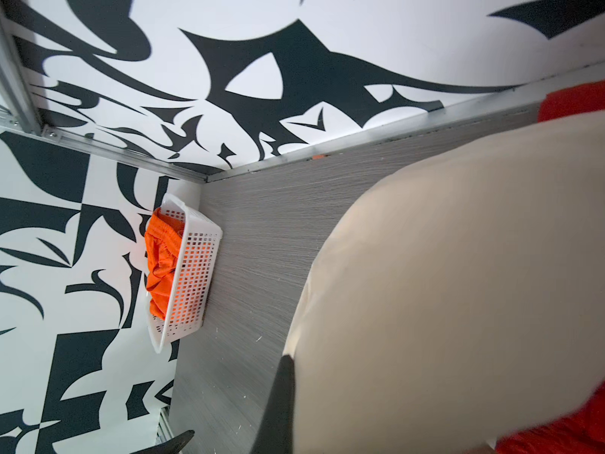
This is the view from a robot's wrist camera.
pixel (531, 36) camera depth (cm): 21.3
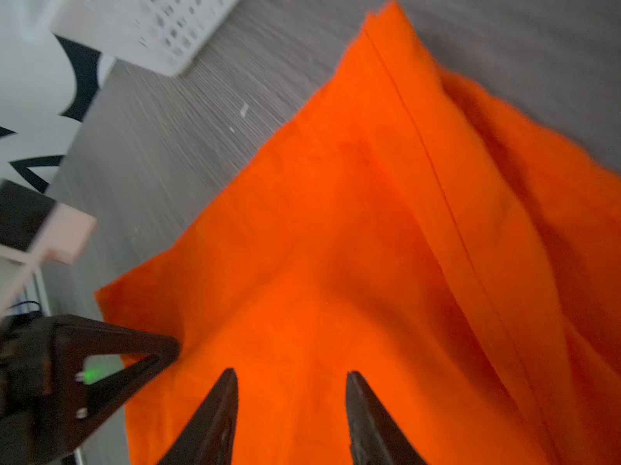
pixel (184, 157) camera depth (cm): 23.6
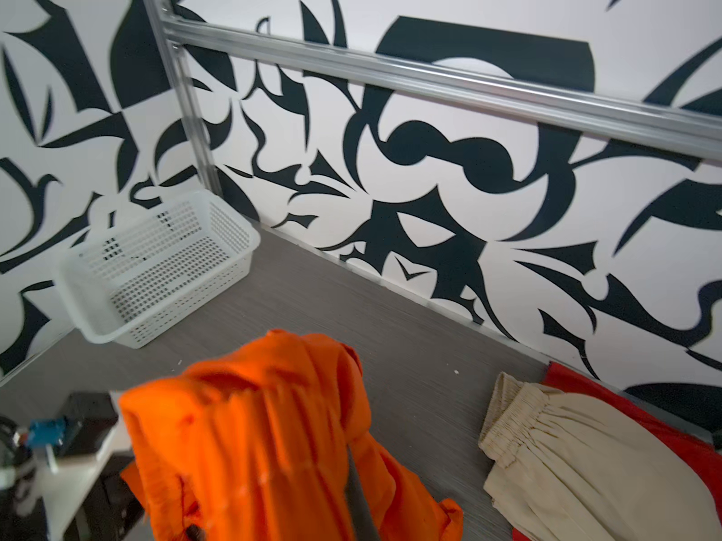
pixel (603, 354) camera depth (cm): 60.2
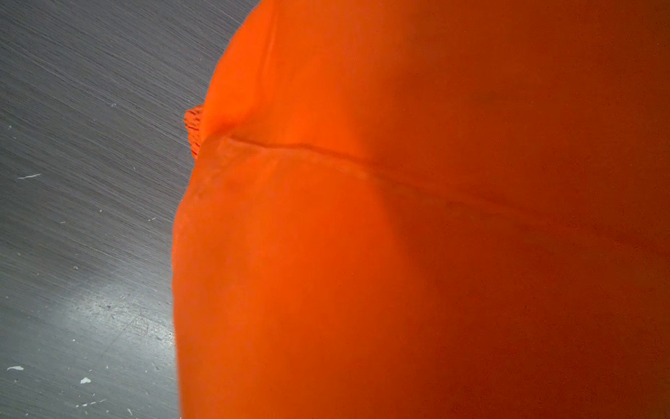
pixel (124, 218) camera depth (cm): 29.4
